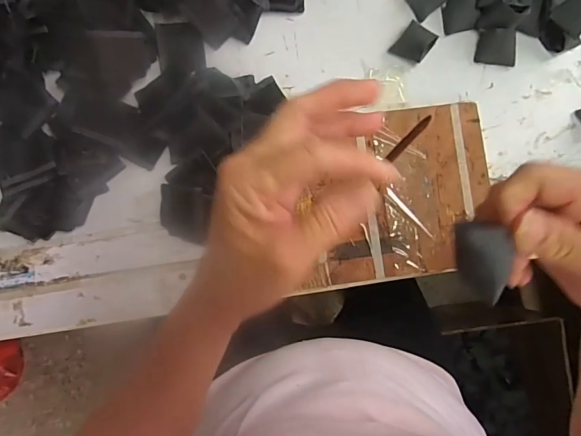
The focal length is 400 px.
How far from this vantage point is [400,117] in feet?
1.422

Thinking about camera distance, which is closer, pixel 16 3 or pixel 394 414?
pixel 394 414

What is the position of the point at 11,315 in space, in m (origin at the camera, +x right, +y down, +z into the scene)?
(-0.285, 0.100, 0.411)

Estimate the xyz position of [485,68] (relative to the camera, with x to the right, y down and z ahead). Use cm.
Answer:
(22.3, -17.0, 44.9)

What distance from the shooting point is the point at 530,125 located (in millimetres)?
444

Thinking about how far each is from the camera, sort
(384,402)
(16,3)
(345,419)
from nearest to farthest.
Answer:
(345,419) → (384,402) → (16,3)

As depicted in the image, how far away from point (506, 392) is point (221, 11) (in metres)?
1.115

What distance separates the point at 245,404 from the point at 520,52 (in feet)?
1.562

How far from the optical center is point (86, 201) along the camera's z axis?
421mm

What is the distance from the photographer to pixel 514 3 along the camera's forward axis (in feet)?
1.407

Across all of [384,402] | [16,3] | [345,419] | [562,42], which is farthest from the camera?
[562,42]

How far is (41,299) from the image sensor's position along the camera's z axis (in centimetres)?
41.6

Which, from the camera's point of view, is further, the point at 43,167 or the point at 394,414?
the point at 43,167

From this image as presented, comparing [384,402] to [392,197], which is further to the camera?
[392,197]

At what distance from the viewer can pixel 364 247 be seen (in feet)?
1.373

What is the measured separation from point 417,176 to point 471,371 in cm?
82.5

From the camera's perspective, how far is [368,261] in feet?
1.367

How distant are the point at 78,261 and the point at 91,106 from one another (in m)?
0.162

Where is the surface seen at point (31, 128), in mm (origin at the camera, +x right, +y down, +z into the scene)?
(-267, -92, 415)

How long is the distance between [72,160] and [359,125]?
33.0 centimetres

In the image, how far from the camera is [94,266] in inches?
16.65

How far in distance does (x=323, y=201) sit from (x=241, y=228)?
0.129 ft

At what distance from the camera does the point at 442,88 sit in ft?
1.458
